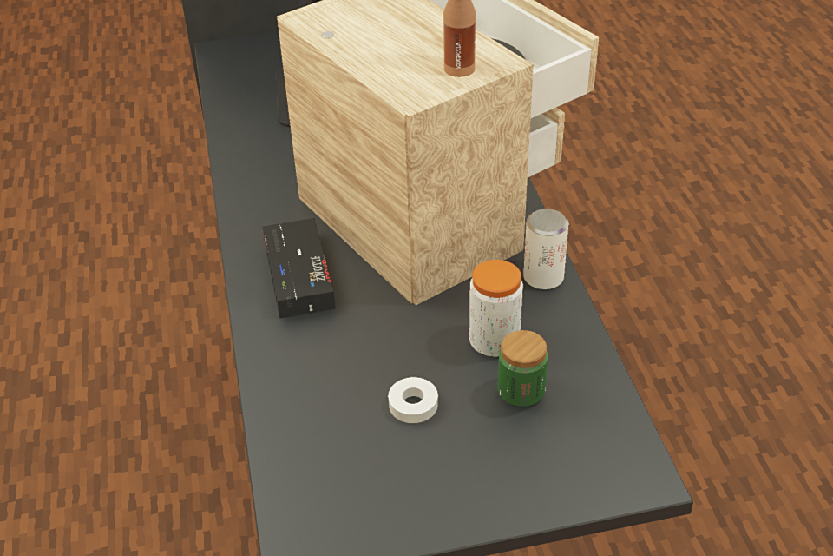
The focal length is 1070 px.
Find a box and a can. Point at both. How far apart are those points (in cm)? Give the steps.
Box: at (298, 268), depth ~ 174.7 cm
Can: at (545, 248), depth ~ 168.8 cm
Difference in the image plane ~ 39.5 cm
Depth difference = 174.7 - 168.8 = 5.9 cm
Straight-line distance = sqrt(difference in the image plane**2 + depth difference**2) = sqrt(39.5**2 + 5.9**2) = 39.9 cm
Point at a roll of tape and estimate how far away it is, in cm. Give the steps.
Position in the image: (416, 409)
Opposite edges: (389, 400), (437, 400)
Size in pixels = 437 - 389 = 48 px
Physical size ~ 7.0 cm
Distance = focal length * physical size / size in pixels = 1070 * 7.0 / 48 = 156.0 cm
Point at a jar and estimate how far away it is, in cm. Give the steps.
Position in the image: (522, 368)
Opposite edges: (521, 406), (524, 330)
Size in pixels = sqrt((524 - 521)**2 + (406 - 330)**2) = 76 px
Physical size ~ 11.0 cm
Distance = focal length * physical size / size in pixels = 1070 * 11.0 / 76 = 154.9 cm
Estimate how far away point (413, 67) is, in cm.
159.0
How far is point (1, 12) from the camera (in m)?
4.401
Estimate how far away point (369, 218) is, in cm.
173.4
